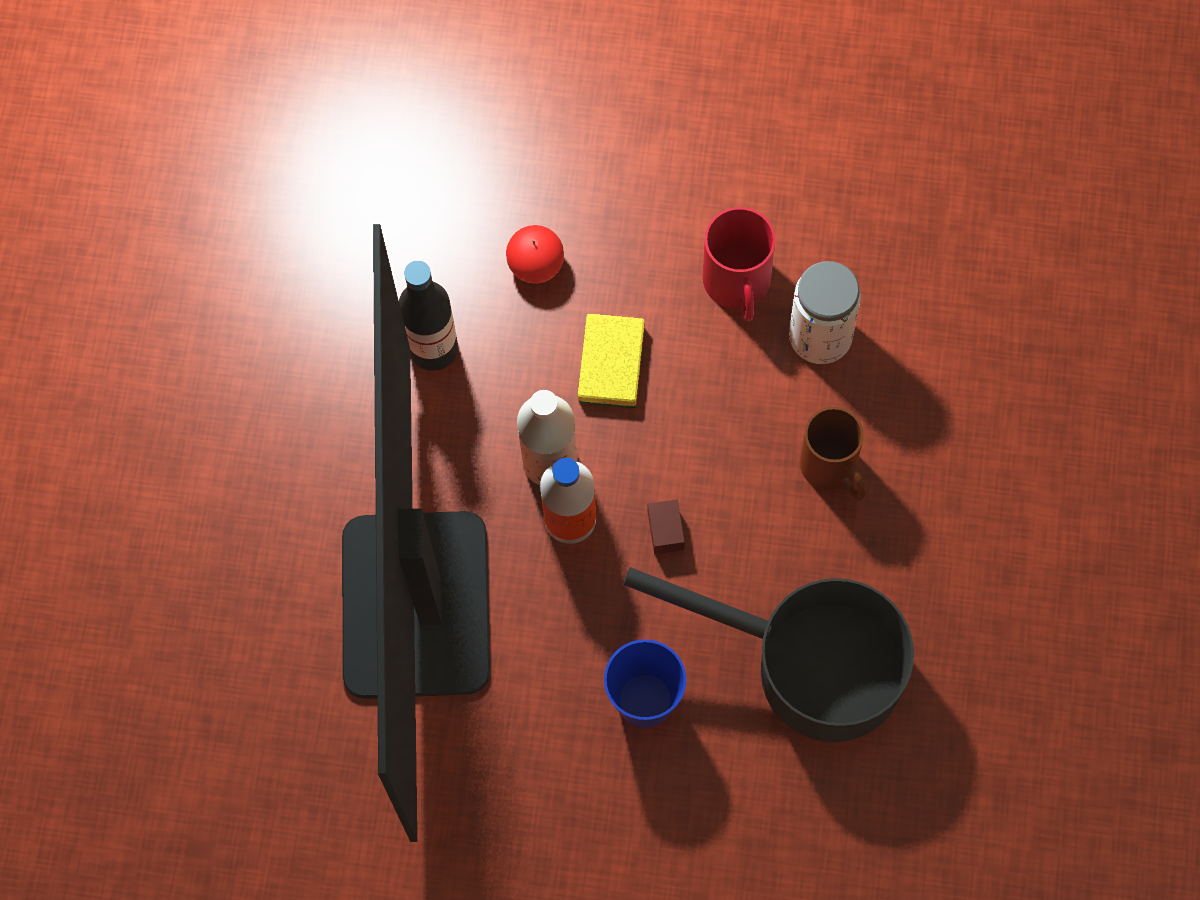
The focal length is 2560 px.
The distance from point (366, 470) to the block seen at (665, 526) is 0.37 meters.
The estimated depth of the block seen at (665, 526) from the camera is 2.98 meters.
The distance between the camera and the pot seen at (818, 652) comes out to 2.96 meters.
The camera sees the mug seen at (833, 451) at a depth of 3.04 meters.
Out of point (366, 470) and point (377, 318), the one further from the camera is point (366, 470).
Seen from the camera, the jar seen at (824, 312) lies at a depth of 2.94 meters.
The 3D distance between the mug seen at (833, 451) and the pot seen at (818, 652) comes to 0.25 meters.
As the crow flies, point (404, 174) to the jar seen at (824, 312) is 0.58 meters.
